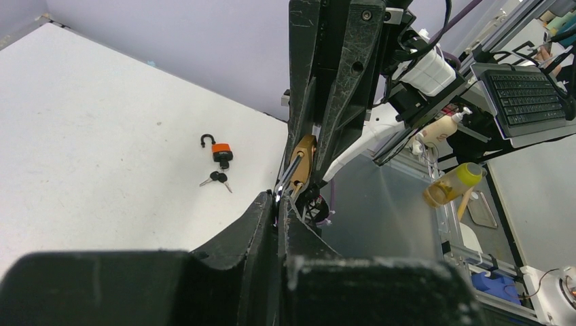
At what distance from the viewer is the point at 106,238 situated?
1.733ft

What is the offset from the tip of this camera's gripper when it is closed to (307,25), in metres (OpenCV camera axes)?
(0.019, -0.112, 0.048)

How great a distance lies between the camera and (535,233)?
80.57 inches

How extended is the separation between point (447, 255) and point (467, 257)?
61 millimetres

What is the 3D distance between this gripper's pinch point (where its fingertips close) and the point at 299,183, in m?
0.040

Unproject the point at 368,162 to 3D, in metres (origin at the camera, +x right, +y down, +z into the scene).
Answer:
(0.256, -0.013, 0.916)

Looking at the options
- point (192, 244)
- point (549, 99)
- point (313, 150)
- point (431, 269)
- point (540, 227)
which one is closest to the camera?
point (431, 269)

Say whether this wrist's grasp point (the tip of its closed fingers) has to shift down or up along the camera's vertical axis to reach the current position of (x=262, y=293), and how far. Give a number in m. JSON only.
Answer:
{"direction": "down", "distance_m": 0.022}

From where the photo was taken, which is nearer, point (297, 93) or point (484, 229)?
point (297, 93)

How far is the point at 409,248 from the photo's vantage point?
78.3 cm

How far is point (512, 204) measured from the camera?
90.10 inches

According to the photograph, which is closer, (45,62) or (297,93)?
(297,93)

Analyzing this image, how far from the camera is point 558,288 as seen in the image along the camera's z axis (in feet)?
2.494

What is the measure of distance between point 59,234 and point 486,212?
2716 mm

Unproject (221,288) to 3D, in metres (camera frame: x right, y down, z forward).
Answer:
(-0.010, 0.020, 0.047)

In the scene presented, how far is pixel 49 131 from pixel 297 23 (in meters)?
0.640

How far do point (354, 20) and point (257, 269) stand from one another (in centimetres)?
17.1

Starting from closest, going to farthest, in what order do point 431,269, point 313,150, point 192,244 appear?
point 431,269
point 313,150
point 192,244

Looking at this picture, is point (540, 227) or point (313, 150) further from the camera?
point (540, 227)

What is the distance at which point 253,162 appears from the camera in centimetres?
74.7

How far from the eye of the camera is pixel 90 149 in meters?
0.611

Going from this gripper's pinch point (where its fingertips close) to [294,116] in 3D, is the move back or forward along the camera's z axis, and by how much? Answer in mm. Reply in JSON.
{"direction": "forward", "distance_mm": 51}

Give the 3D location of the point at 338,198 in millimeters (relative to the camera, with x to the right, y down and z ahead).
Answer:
(140, 86, 789)

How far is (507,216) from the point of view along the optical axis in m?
2.284

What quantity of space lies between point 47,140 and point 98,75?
224 millimetres

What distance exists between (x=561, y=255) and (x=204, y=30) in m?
2.428

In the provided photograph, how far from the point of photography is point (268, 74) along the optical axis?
2.690 feet
